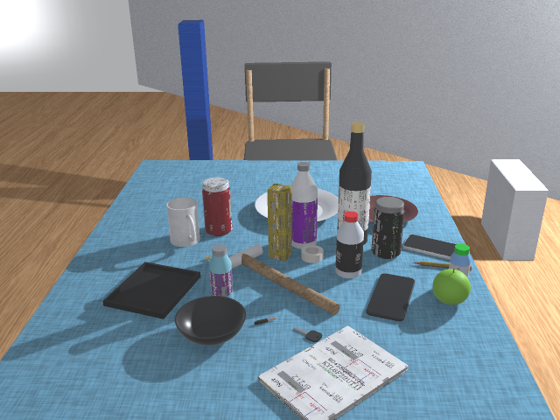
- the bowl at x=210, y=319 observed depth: 114 cm
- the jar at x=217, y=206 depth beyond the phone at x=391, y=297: 22 cm
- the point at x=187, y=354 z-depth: 106 cm
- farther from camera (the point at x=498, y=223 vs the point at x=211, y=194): the point at x=498, y=223
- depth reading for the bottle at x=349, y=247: 125 cm
